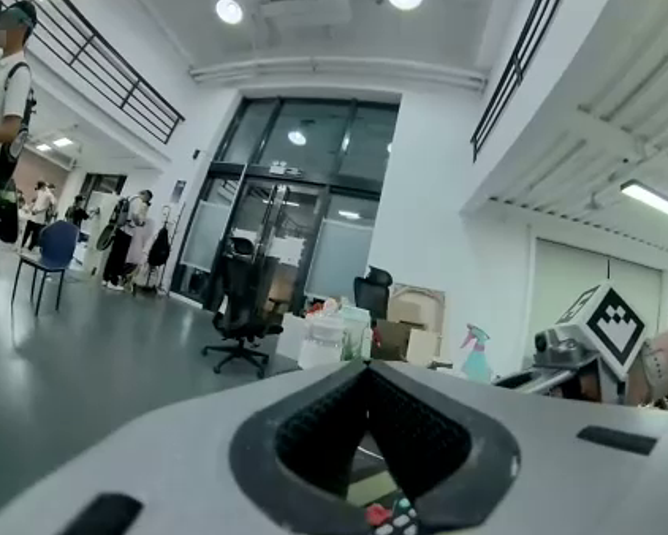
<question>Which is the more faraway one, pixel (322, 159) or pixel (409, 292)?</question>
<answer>Pixel (322, 159) is the more distant one.</answer>
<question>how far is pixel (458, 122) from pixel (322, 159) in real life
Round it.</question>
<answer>2.4 m</answer>
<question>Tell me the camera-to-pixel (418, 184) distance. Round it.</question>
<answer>About 3.2 m from the camera.</answer>
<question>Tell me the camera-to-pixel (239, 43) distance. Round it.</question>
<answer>3.4 m, roughly.</answer>
